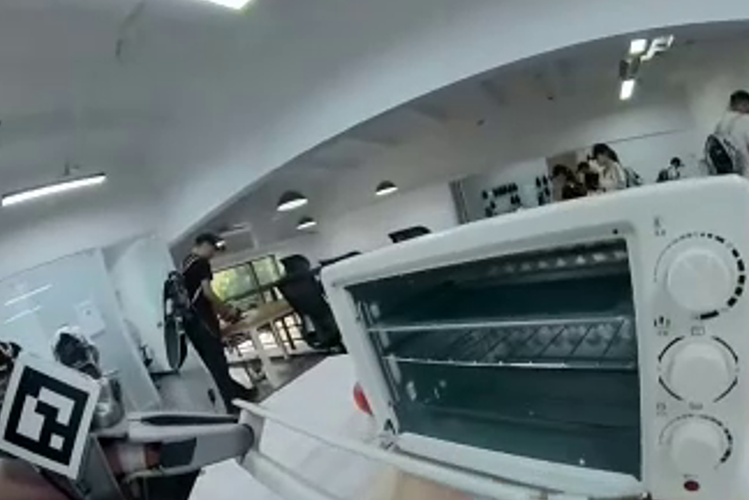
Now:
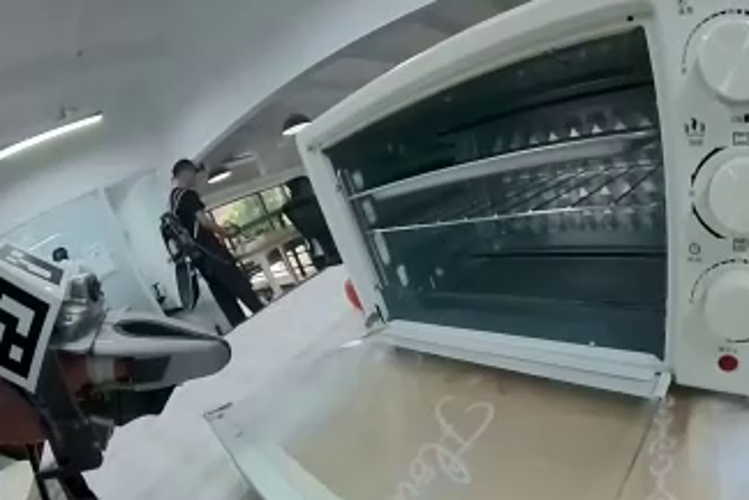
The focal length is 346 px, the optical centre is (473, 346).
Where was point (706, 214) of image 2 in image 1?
[670, 383]
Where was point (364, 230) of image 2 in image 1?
[379, 355]
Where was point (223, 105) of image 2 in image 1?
[223, 178]
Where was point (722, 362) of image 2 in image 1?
[687, 485]
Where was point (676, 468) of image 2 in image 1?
out of view
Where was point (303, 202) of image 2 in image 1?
[297, 279]
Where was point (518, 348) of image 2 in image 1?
[519, 467]
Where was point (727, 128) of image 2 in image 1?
[686, 324]
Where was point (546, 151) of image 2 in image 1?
[543, 319]
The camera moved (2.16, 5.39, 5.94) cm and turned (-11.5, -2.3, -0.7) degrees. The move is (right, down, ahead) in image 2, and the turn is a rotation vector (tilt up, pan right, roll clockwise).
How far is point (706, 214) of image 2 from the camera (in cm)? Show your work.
In image 1: (670, 383)
Lens distortion: too large to triangulate
Depth ≈ 15.9 cm
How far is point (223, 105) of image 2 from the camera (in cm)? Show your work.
In image 1: (223, 178)
Lens distortion: too large to triangulate
Depth ≈ 289.7 cm
